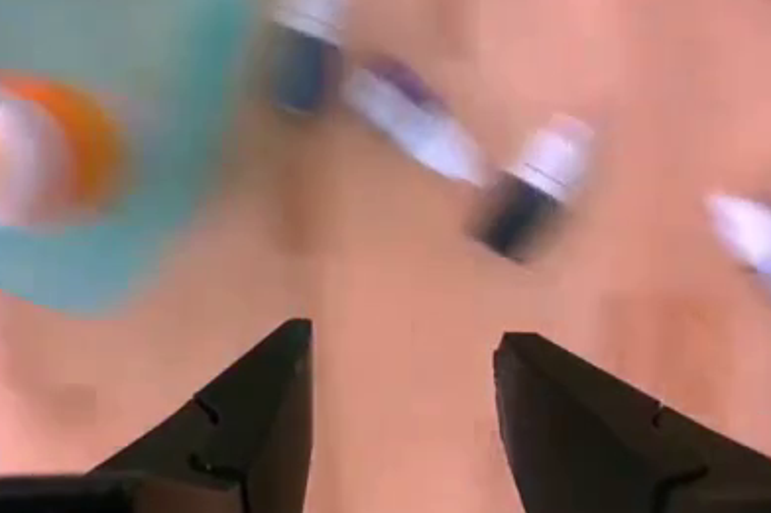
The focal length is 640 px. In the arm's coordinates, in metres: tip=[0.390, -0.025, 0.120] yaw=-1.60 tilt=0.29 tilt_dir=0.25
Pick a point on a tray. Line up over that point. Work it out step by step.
Tray: at (142, 48)
Spot straight below the gripper: (410, 275)
Error right in the picture ≈ -0.089 m
Error up in the picture ≈ 0.077 m
Picture right, in the arm's axes = (cos(yaw), sin(yaw)) = (cos(-1.60), sin(-1.60)) = (-0.029, -1.000)
Picture up, in the arm's axes = (-sin(yaw), cos(yaw)) = (1.000, -0.029)
Move = error right × picture right + error up × picture up = -0.089 × (-0.029, -1.000) + 0.077 × (1.000, -0.029) = (0.080, 0.087) m
Target = tip + move = (0.390, -0.025) + (0.080, 0.087) = (0.470, 0.062) m
Distance to move = √(0.080² + 0.087²) = 0.118 m
Lined up to begin with (within 0.02 m)? 0.118 ≥ 0.02, so no
